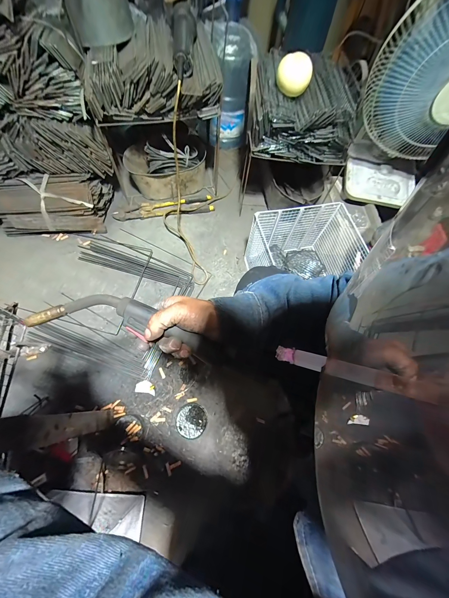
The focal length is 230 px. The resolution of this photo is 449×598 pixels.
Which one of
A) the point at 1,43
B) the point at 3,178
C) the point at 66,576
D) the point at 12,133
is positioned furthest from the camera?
the point at 3,178

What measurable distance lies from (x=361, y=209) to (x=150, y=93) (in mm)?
781

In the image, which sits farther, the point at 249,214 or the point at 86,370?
the point at 249,214

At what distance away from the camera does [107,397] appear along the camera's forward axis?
0.72m

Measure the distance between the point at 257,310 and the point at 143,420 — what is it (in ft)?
1.97

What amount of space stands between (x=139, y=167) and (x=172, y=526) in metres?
1.23

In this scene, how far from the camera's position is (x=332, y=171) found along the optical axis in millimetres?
991

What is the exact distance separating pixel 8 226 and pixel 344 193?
4.087 feet

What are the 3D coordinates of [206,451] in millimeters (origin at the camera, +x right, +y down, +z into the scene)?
(-55, 455, 689)

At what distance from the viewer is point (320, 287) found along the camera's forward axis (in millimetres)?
348

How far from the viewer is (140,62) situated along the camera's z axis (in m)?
0.62

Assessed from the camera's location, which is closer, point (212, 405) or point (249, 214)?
point (212, 405)

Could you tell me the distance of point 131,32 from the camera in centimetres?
67.2

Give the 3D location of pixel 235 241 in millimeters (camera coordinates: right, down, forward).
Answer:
(45, -244, 984)

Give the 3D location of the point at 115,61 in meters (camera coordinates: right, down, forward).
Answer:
(-0.291, -0.640, 0.621)

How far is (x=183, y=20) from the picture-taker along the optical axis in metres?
0.62

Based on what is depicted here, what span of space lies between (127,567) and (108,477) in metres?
0.68

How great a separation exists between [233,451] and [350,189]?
3.119 feet

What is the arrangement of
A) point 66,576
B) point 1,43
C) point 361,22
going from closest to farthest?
1. point 66,576
2. point 1,43
3. point 361,22

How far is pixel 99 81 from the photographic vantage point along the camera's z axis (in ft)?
2.09

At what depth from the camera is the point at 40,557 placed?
121 millimetres

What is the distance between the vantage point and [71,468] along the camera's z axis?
0.65m
